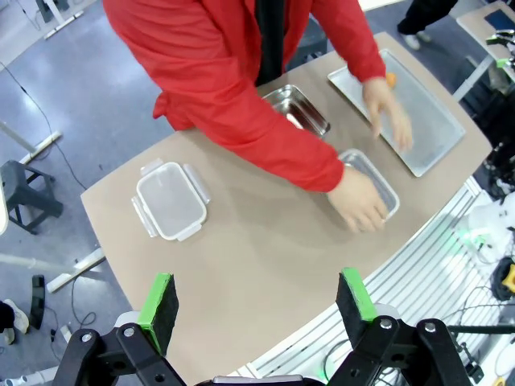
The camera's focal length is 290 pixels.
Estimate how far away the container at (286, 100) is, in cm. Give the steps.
Real span ≈ 17.8 cm
Edge pixels: (277, 89), (323, 135)
Span in the image = √((323 − 277)² + (135 − 89)²) = 65 px
Distance from the camera = focal length × real span ÷ span in the image = 290 × 17.8 ÷ 65 = 79.4 cm
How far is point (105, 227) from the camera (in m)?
0.683
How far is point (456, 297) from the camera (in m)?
0.758
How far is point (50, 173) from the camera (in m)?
1.691
